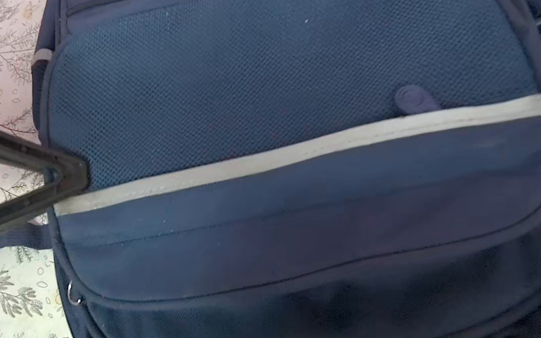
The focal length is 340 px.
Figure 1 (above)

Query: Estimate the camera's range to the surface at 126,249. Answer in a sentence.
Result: Seen from the camera, the surface at 126,249 lies at a depth of 14.9 cm.
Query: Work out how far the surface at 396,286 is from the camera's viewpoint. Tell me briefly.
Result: The surface at 396,286 sits 15.9 cm from the camera.
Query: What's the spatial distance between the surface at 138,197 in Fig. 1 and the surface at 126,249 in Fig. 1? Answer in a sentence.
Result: The Euclidean distance from the surface at 138,197 in Fig. 1 to the surface at 126,249 in Fig. 1 measures 2.3 cm.
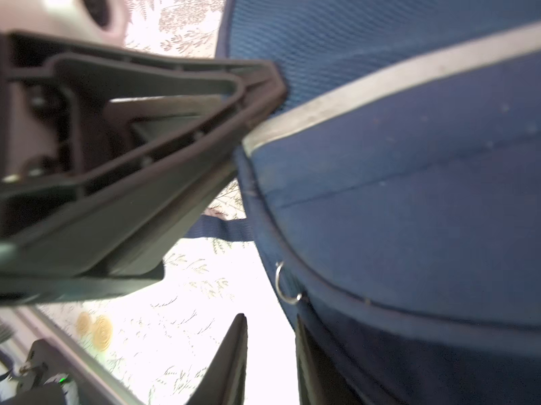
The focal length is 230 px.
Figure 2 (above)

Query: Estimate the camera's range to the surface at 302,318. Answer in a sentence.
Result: The surface at 302,318 has a depth from the camera of 8.6 cm.
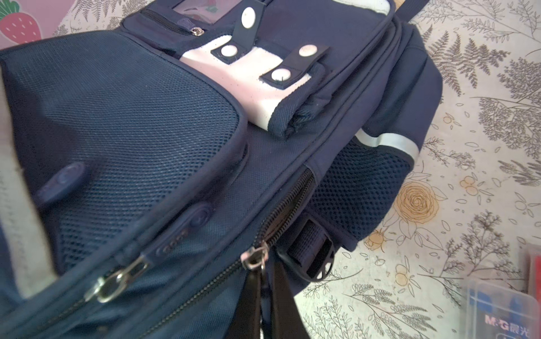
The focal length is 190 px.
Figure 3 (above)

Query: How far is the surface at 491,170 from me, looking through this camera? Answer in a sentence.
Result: The surface at 491,170 appears at a camera distance of 18.8 cm.
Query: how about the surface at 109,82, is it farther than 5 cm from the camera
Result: yes
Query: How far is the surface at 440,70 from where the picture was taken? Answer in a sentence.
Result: Relative to the camera, the surface at 440,70 sits at a depth of 22.2 cm.
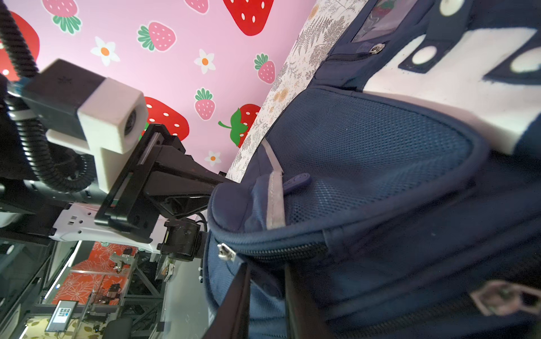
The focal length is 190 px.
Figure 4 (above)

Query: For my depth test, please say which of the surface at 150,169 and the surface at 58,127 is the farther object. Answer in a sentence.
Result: Comparing the surface at 58,127 and the surface at 150,169, the more distant object is the surface at 150,169.
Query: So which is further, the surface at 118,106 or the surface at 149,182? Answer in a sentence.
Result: Given the surface at 118,106 and the surface at 149,182, the farther one from the lens is the surface at 149,182.
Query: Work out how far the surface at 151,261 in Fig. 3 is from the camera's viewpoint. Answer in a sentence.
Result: The range from the camera to the surface at 151,261 in Fig. 3 is 7.0 cm.
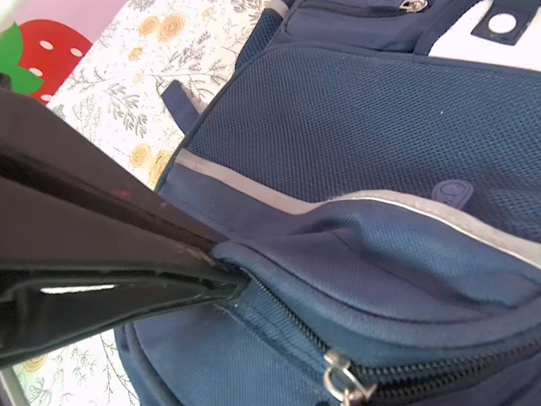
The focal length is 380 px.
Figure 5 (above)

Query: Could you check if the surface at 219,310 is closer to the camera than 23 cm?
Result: yes
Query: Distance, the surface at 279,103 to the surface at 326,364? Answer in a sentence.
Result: The direct distance between the surface at 279,103 and the surface at 326,364 works out to 15.7 cm.
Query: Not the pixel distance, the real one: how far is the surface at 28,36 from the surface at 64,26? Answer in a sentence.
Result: In the real scene, the surface at 28,36 and the surface at 64,26 are separated by 4.6 cm, point to point.
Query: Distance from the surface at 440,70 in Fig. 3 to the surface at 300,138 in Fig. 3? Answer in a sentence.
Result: As the crow flies, the surface at 300,138 in Fig. 3 to the surface at 440,70 in Fig. 3 is 23.0 cm.
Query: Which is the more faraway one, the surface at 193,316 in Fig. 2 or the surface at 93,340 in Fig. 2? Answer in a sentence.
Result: Between the surface at 193,316 in Fig. 2 and the surface at 93,340 in Fig. 2, the one lying at greater depth is the surface at 93,340 in Fig. 2.
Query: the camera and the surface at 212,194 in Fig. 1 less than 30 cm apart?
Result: yes
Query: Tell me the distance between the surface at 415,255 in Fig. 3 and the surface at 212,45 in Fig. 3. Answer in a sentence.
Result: distance from the surface at 415,255 in Fig. 3 to the surface at 212,45 in Fig. 3 is roughly 25.5 cm
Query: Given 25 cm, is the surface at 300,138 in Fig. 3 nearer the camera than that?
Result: yes
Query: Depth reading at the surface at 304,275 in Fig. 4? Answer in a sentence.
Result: In camera coordinates, the surface at 304,275 in Fig. 4 has a depth of 9.5 cm.
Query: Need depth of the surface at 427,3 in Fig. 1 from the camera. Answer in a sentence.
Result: The surface at 427,3 in Fig. 1 appears at a camera distance of 17.5 cm.
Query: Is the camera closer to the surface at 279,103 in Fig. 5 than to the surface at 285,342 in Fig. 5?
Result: no
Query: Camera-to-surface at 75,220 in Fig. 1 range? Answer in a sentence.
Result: The estimated depth of the surface at 75,220 in Fig. 1 from the camera is 14.8 cm.
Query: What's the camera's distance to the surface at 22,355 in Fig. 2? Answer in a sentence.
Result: The distance between the lens and the surface at 22,355 in Fig. 2 is 33.7 cm.
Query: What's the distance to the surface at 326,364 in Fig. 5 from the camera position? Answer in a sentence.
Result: Along the camera's viewing axis, the surface at 326,364 in Fig. 5 is 9.8 cm out.
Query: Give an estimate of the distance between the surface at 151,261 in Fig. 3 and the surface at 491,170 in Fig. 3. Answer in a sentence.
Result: The direct distance between the surface at 151,261 in Fig. 3 and the surface at 491,170 in Fig. 3 works out to 29.2 cm.
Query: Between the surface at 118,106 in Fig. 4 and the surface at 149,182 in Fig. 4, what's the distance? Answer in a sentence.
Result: Measured point to point, the surface at 118,106 in Fig. 4 and the surface at 149,182 in Fig. 4 are 7.3 cm apart.
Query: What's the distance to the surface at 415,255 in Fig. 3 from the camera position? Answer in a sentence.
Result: From the lens, the surface at 415,255 in Fig. 3 is about 18.4 cm away.
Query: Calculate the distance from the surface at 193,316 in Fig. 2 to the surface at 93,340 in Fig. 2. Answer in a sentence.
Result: The surface at 93,340 in Fig. 2 lies at a distance from the surface at 193,316 in Fig. 2 of about 16.0 cm.
